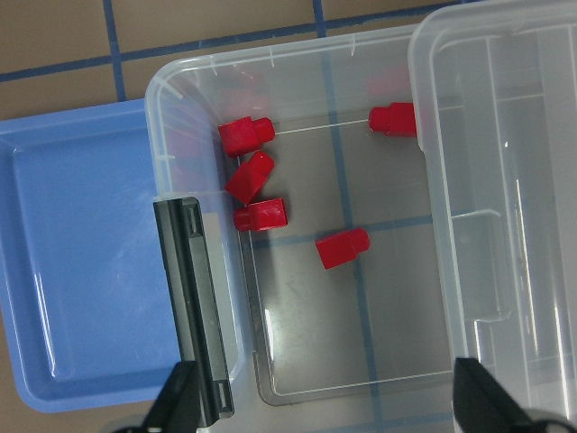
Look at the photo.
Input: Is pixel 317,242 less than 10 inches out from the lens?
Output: no
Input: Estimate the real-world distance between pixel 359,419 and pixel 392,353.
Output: roughly 3.4 inches
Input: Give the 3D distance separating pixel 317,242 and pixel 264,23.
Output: roughly 10.1 inches
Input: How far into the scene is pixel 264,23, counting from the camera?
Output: roughly 18.8 inches
